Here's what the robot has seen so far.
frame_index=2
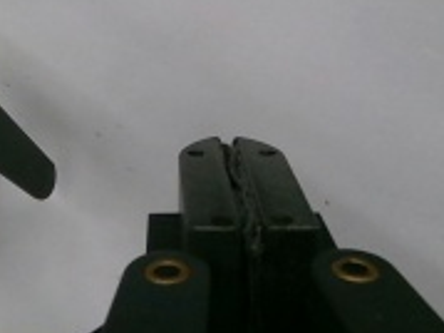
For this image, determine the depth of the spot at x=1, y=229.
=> I'd say 0.215m.
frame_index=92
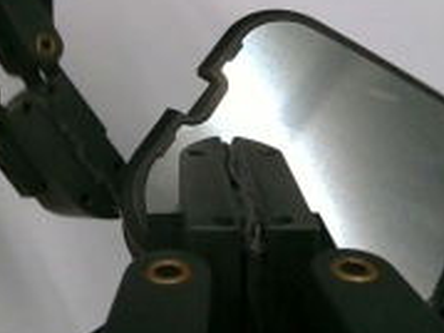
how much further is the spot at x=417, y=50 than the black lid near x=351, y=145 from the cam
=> Around 0.126m, I think.
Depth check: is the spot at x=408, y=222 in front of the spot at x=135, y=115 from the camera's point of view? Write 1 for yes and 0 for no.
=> 1
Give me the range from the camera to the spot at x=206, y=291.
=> It's about 0.068m away.
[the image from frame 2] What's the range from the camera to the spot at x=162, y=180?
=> The depth is 0.222m.
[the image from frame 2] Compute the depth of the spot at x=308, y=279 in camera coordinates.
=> 0.074m from the camera.
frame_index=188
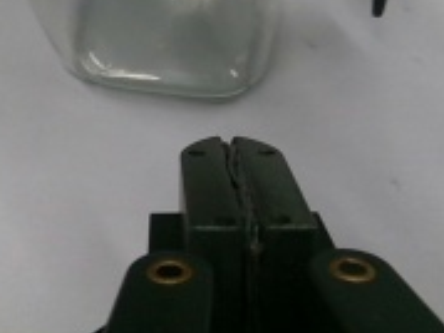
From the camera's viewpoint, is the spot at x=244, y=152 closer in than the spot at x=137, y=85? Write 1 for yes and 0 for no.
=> 1
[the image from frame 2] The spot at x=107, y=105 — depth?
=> It's roughly 0.238m from the lens.
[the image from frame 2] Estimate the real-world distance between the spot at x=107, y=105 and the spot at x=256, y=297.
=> Around 0.174m, point to point.
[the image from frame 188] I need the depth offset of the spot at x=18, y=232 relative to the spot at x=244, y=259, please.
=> Close to 0.087m.
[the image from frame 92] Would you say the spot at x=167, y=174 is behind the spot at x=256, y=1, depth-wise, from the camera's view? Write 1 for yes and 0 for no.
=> 0
